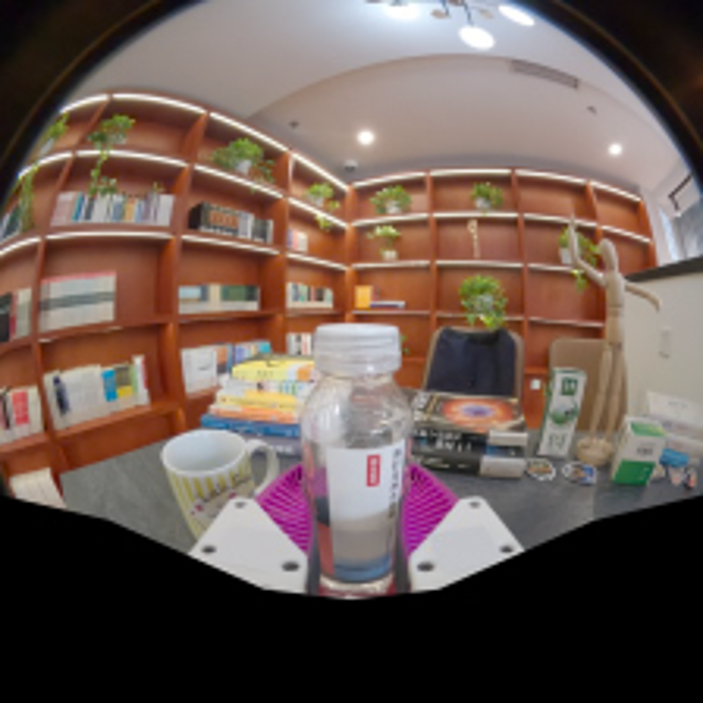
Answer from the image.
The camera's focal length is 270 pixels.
camera depth of the dark chair located at x=475, y=362 (m)	0.9
distance from camera to pixel x=258, y=199 (m)	1.7
measured depth of the white cap located at x=356, y=343 (m)	0.1
